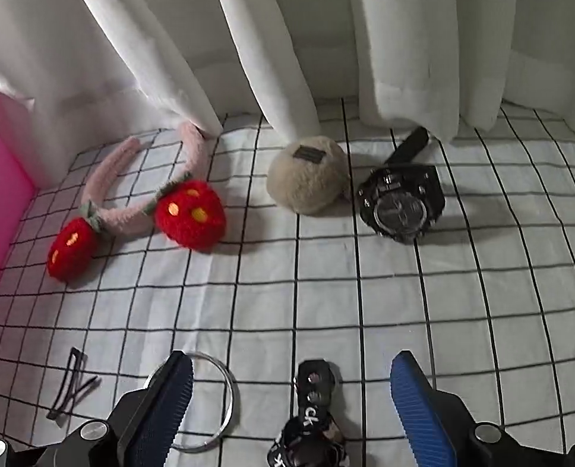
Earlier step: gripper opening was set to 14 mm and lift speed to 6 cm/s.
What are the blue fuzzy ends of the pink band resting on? The fuzzy ends are red, not blue, and they rest on a white surface with black grid lines.
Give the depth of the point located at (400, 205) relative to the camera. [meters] Around 0.256 meters.
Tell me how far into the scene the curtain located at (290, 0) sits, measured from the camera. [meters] Around 0.323 meters.
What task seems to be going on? The gripper seems to be picking up small accessories from the surface.
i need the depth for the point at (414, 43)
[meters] Around 0.249 meters.
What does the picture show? Small accessories, including a fuzzy pink band with red ends, a thin silver ring and some black items, lie on a white surface with black grid lines in front of a white curtain, with dark gripper fingers at the bottom.
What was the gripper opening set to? The gripper opening was set to 14 mm.
